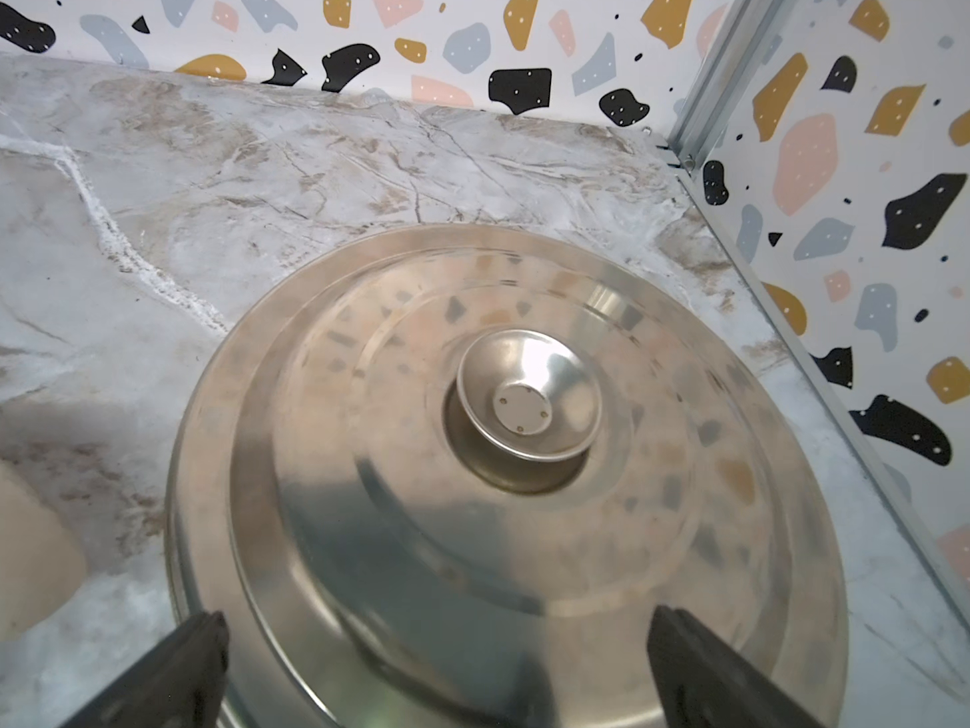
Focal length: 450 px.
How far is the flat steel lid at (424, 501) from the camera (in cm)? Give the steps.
Physical size ≈ 25.2 cm
Edges: (170, 501), (823, 501)
Size in pixels = 823 - 170 = 653 px
Distance = focal length * physical size / size in pixels = 450 * 25.2 / 653 = 17.4 cm
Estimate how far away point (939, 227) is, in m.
0.255
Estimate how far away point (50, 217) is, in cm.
22.9
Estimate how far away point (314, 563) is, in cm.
14.2
